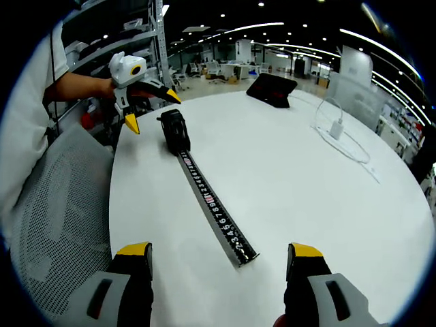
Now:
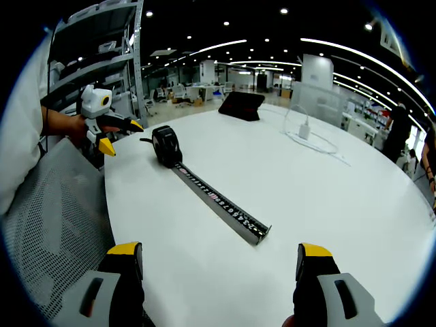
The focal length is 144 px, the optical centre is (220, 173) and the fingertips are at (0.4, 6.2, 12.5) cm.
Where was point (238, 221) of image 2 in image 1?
[226, 237]
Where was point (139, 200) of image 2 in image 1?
[139, 190]
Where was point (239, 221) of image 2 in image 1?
[227, 236]
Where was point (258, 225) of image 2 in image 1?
[246, 246]
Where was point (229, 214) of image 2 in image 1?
[218, 226]
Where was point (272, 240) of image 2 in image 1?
[258, 264]
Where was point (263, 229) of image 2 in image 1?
[251, 254]
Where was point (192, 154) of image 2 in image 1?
[203, 141]
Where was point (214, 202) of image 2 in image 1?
[207, 207]
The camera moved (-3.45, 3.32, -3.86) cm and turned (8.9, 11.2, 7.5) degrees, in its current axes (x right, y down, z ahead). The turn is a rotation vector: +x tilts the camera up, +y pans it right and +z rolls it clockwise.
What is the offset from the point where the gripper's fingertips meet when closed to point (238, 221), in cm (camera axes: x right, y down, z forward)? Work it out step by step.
Match in image 1: (226, 237)
Lens distortion: small
Corrected for the turn = (226, 237) rotated by (-8.9, -11.2, -7.5) degrees = (208, 267)
Shift in y = 267 - 221 = 46 px
Pixels from centre = 267 - 173 = 94 px
Depth = (focal length * move down - pixels from centre * move ahead) / shift = (144 * 3.32 - 94 * (-3.86)) / 46 = (478.08 - (-362.84)) / 46 = 840.92 / 46 = 18.3 cm
Right of the camera: about 2.5 cm
Down from the camera: about 6.4 cm
From the fingertips = (right, down, depth) - fingertips = (2.5, 6.4, 18.3) - (0.4, 6.2, 12.5) = (2.1, 0.2, 5.8) cm
Between the fingers? no
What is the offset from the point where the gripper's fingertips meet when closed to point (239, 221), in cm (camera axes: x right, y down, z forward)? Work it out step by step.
Match in image 1: (227, 236)
Lens distortion: small
Corrected for the turn = (227, 236) rotated by (-8.9, -11.2, -7.5) degrees = (209, 265)
Shift in y = 265 - 221 = 44 px
Pixels from centre = 265 - 173 = 92 px
Depth = (focal length * move down - pixels from centre * move ahead) / shift = (144 * 3.32 - 92 * (-3.86)) / 44 = (478.08 - (-355.12)) / 44 = 833.2 / 44 = 18.9 cm
Right of the camera: about 2.6 cm
Down from the camera: about 6.5 cm
From the fingertips = (right, down, depth) - fingertips = (2.6, 6.5, 18.9) - (0.4, 6.2, 12.5) = (2.2, 0.3, 6.4) cm
Between the fingers? no
